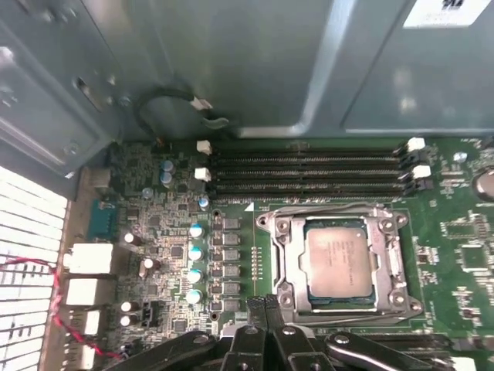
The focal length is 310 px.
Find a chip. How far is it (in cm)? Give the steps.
Pixel: (338, 273)
Opposite edges: (339, 227), (339, 297)
Apparent size = 297 − 227 = 70 px
Actual size ≈ 4.3 cm
Depth = focal length × actual size ÷ apparent size = 310 × 4.3 ÷ 70 = 19.0 cm
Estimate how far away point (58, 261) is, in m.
0.169
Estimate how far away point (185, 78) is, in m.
0.170
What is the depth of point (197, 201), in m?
0.214
